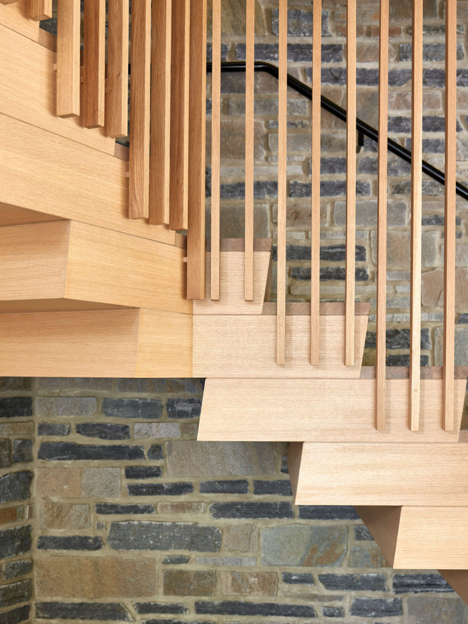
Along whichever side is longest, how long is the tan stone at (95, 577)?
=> It measures roughly 0.42 m.
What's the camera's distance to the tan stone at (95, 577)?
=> 3.12 m, roughly.
